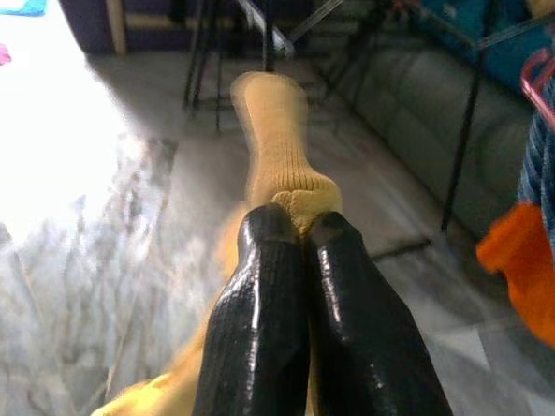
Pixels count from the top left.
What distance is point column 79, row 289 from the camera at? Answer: The camera is 820 mm from point column 79, row 289.
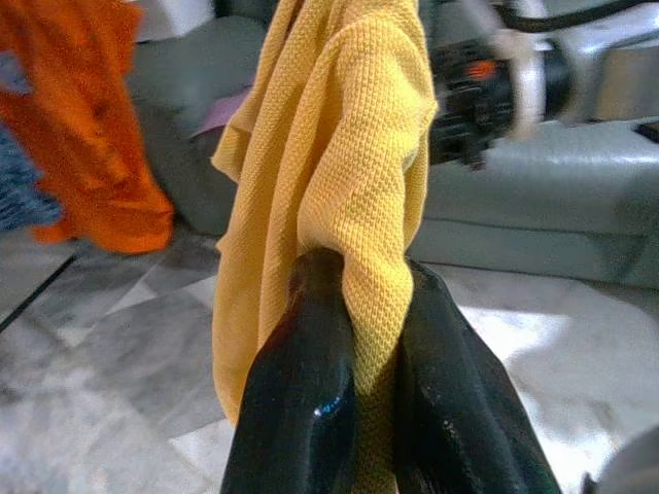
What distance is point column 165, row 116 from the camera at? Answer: The camera is 974 mm from point column 165, row 116.
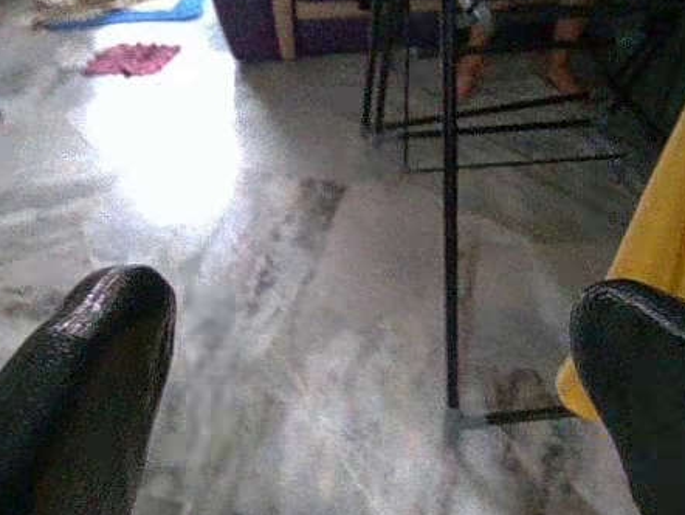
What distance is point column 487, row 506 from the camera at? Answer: The camera is 774 mm from point column 487, row 506.
